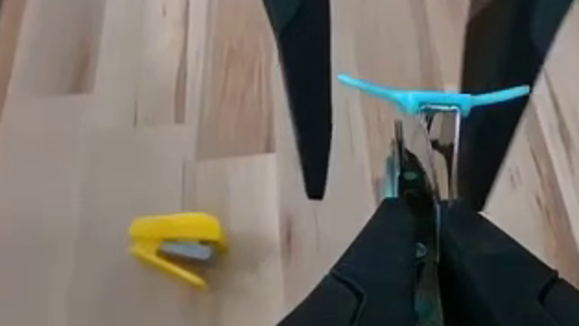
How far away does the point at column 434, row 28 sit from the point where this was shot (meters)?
0.326m
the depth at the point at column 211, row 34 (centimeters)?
33.5cm
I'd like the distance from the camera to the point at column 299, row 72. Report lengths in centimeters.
13.1cm
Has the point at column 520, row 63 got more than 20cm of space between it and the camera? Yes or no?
No
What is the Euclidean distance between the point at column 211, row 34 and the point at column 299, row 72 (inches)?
8.5in
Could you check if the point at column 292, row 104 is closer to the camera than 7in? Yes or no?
Yes
